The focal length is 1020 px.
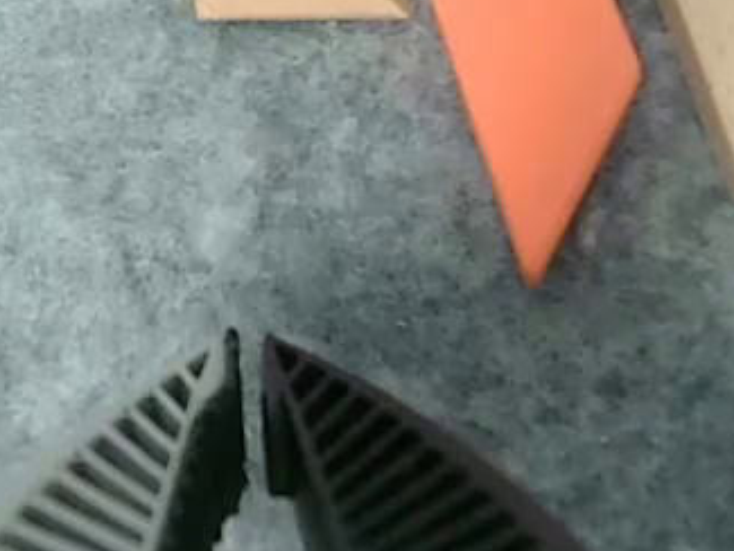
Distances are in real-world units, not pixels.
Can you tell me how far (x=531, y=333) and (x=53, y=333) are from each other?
67 millimetres

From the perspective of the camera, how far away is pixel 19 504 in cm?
9.9

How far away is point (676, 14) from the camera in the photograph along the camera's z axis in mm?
141

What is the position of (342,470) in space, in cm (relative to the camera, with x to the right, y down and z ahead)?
(-0.3, 1.9, 10.5)

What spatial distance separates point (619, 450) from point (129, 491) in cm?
6.7

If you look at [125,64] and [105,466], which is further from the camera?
[125,64]

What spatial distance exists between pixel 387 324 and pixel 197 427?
41mm

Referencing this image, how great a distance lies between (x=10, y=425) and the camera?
0.14 m

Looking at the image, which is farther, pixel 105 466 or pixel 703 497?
pixel 703 497

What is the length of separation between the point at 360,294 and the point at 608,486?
4.1 centimetres

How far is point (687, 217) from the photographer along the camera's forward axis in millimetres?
142

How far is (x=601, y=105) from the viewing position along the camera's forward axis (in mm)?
135

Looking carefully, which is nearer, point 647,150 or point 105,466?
point 105,466

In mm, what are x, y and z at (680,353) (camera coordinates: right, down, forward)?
(41, 10, 139)

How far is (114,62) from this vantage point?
15.2 centimetres

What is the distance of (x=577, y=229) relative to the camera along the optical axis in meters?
0.14

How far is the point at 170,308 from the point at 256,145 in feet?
0.09

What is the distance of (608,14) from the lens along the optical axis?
13.7 centimetres

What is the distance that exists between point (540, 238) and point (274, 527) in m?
0.05

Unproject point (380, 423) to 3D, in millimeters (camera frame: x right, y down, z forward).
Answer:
(1, 16, 110)

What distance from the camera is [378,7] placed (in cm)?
14.4
